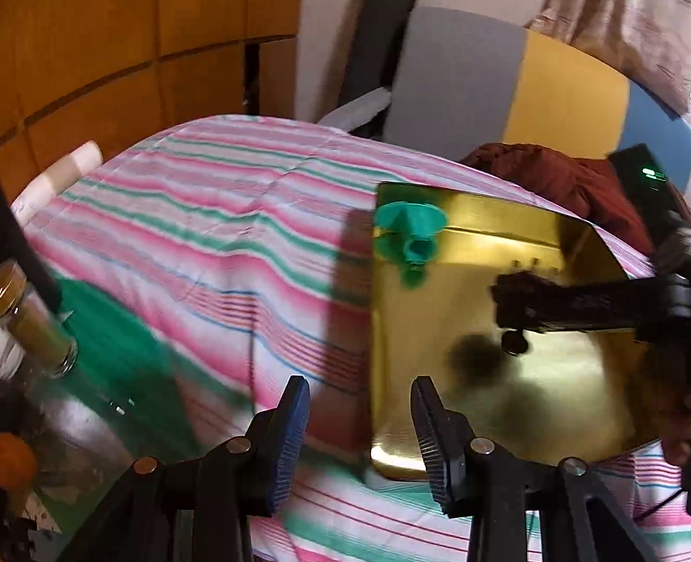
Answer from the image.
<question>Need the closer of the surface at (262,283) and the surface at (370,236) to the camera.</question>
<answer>The surface at (262,283), I think.</answer>
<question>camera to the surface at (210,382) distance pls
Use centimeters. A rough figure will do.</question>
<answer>I'd estimate 20 centimeters.</answer>
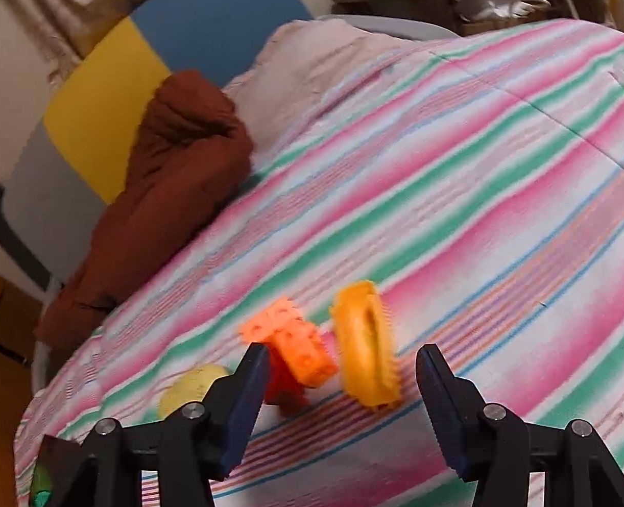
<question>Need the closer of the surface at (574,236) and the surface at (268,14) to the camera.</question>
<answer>The surface at (574,236), I think.</answer>
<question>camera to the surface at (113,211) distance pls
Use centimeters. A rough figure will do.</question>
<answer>I'd estimate 47 centimeters.</answer>
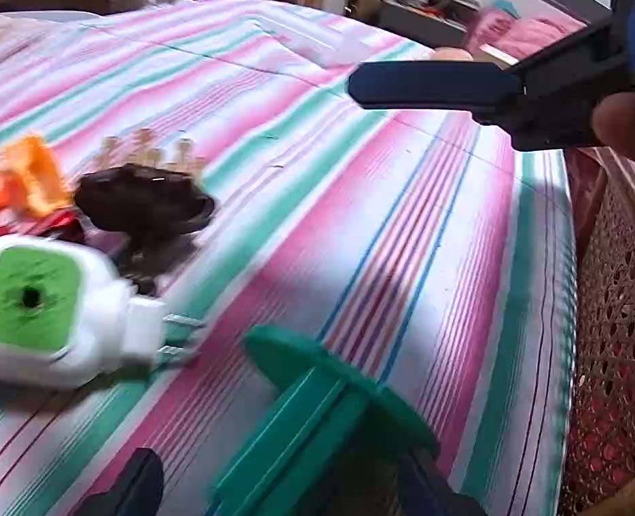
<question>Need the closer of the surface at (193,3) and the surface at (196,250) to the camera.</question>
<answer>The surface at (196,250), I think.</answer>
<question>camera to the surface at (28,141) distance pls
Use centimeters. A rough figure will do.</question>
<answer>I'd estimate 21 centimeters.</answer>
